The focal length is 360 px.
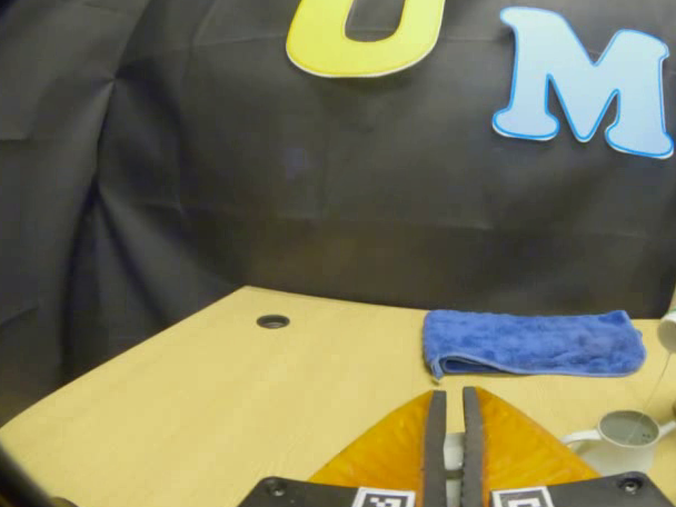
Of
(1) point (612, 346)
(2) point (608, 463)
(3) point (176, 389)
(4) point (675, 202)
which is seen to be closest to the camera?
(2) point (608, 463)

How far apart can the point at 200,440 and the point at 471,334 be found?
1.403 ft

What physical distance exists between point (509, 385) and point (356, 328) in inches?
11.45

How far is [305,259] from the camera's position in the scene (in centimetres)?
75.7

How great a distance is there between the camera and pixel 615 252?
0.56 meters

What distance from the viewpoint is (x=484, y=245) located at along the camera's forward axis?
25.21 inches

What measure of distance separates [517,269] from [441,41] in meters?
0.54

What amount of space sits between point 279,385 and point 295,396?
1.27 inches

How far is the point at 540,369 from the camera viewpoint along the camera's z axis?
0.44 m

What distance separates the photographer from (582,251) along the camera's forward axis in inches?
22.97

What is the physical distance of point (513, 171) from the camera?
1.926ft

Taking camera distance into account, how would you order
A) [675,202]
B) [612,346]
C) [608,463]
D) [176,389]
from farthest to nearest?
[675,202], [612,346], [176,389], [608,463]

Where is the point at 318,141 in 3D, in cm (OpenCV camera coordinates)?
(-4.8, -23.9, 66.6)

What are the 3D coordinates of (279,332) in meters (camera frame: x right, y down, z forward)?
(-0.106, 0.151, 0.598)

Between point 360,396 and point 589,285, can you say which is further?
point 589,285

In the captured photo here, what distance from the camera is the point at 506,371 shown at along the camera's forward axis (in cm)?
44.8

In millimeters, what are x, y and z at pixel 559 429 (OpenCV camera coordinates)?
(228, 236, 303)

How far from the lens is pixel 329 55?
0.60 meters

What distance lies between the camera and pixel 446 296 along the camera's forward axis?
69.5 cm

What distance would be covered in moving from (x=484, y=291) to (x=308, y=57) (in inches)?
25.12

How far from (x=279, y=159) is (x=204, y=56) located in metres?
0.34

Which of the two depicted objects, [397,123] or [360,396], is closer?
[360,396]
